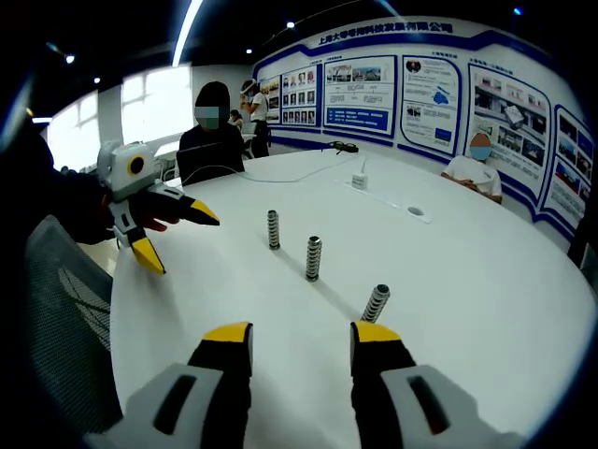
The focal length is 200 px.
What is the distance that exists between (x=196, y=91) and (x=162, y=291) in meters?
4.904

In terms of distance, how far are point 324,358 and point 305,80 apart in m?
3.576

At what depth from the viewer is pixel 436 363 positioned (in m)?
0.128

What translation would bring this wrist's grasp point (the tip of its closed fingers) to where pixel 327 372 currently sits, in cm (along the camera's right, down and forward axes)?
(1.8, 6.1, 1.3)

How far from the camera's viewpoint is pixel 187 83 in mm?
2877

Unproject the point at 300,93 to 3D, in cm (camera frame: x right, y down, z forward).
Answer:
(-3.5, -237.7, 278.3)

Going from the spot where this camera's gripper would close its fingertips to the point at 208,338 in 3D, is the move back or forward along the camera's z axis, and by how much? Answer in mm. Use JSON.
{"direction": "back", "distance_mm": 45}

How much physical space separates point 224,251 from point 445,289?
32.4 centimetres

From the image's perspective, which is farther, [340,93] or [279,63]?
[279,63]

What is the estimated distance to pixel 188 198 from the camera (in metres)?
0.231

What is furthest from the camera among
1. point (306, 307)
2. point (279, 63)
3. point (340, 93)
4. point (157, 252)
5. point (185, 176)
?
point (279, 63)

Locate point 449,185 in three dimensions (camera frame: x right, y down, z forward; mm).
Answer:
(624, -194, 647)

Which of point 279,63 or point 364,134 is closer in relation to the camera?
point 364,134

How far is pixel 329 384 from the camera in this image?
128 mm

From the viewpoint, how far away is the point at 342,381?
13.0 cm

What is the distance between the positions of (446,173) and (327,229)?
5.414 ft

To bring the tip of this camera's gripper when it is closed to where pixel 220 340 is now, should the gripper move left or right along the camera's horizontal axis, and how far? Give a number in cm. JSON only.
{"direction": "left", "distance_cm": 4.5}

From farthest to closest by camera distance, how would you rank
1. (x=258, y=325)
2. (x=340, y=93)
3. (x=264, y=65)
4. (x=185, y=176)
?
(x=264, y=65) → (x=340, y=93) → (x=185, y=176) → (x=258, y=325)

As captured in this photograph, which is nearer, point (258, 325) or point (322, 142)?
point (258, 325)

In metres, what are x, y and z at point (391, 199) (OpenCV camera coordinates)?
(0.224, -0.080, 0.458)

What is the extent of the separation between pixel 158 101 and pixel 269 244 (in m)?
4.787

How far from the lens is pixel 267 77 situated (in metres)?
3.286

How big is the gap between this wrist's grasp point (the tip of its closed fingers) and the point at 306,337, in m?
0.060

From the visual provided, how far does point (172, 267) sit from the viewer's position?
0.240 m

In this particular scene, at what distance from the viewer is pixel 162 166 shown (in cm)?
169.1

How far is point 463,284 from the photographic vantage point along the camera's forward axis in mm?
212

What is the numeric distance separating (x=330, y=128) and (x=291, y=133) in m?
1.060
